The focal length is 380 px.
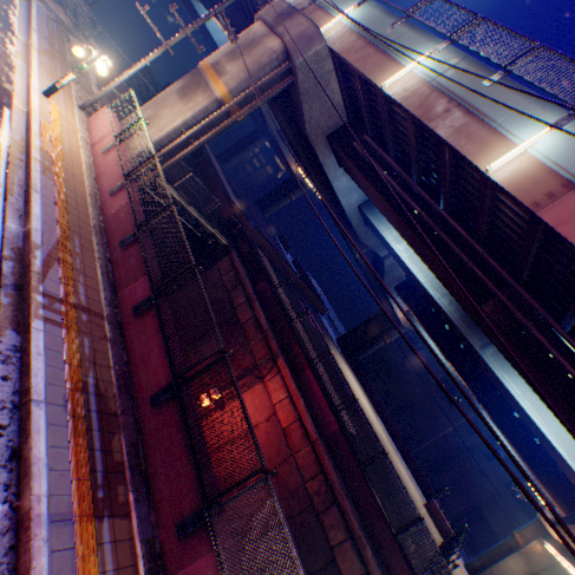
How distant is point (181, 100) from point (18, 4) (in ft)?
27.0

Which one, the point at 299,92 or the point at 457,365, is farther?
the point at 457,365

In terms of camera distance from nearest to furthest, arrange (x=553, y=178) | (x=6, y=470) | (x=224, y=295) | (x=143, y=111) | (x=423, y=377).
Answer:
1. (x=6, y=470)
2. (x=553, y=178)
3. (x=143, y=111)
4. (x=224, y=295)
5. (x=423, y=377)

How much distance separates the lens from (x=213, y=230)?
22451mm

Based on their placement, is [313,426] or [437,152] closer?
[437,152]

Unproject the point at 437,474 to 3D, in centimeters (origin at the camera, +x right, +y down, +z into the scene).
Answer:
(1761, 2161, 4362)

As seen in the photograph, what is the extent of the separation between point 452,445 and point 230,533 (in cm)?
4512

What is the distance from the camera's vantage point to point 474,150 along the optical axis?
955cm

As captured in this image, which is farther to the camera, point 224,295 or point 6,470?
point 224,295

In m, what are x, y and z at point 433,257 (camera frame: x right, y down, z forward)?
(5.11, -1.04, 12.70)

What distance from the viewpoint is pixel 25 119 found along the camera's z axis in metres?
11.2

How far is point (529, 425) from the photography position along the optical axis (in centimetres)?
1498

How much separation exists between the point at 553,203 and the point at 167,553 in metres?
10.2

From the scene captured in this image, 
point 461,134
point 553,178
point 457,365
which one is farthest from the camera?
point 457,365

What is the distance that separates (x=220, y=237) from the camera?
2307 centimetres

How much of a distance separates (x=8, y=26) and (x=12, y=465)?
1598 centimetres

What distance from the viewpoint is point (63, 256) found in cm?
868

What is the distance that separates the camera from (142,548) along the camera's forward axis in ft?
20.3

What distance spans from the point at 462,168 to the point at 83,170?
11488 millimetres

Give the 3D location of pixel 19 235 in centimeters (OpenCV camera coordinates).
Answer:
(-547, -109, 818)

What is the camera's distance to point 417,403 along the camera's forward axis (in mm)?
45725

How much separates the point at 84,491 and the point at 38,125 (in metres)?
10.2

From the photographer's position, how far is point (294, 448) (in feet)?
55.2
